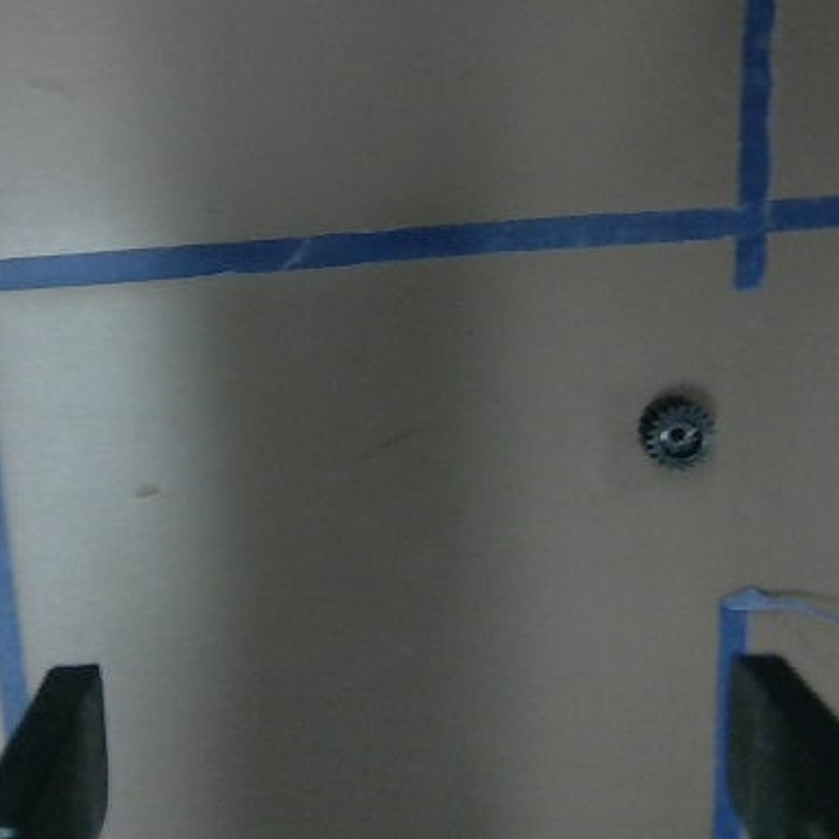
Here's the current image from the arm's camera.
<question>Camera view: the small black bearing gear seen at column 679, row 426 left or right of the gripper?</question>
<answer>Right.</answer>
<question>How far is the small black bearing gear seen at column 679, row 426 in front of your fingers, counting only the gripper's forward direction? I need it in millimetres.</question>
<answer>165 mm.</answer>
